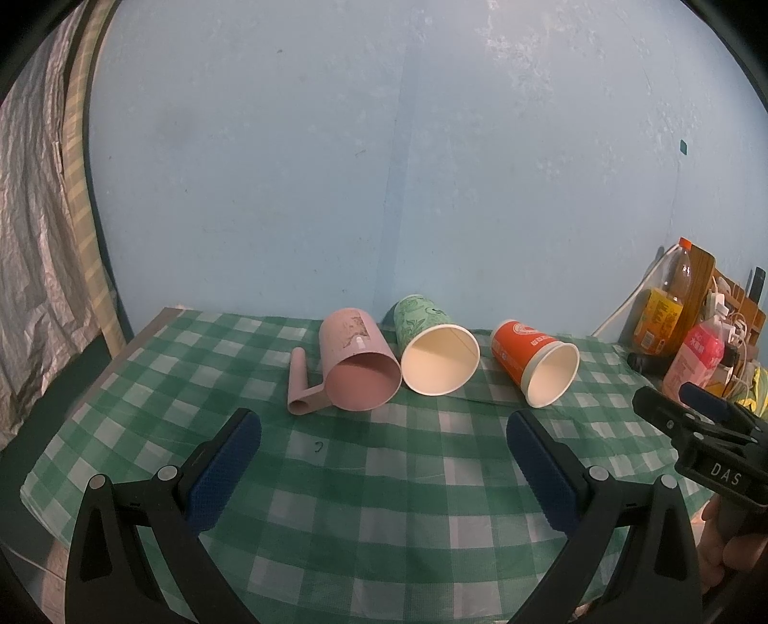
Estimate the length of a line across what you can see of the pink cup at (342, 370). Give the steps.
Physical span ≈ 10.7 cm
Edge pixels: (339, 310), (345, 409)
Apparent span = √((345 − 339)² + (409 − 310)²) = 99 px
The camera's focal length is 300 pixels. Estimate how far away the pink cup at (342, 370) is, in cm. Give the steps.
Depth = focal length × physical span ÷ apparent span = 300 × 10.7 ÷ 99 = 32.4 cm
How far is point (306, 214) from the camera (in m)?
0.36
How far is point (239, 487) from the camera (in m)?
0.19
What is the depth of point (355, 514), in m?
0.19
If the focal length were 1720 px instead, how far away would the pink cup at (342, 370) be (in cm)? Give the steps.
Depth = focal length × physical span ÷ apparent span = 1720 × 10.7 ÷ 99 = 185.9 cm
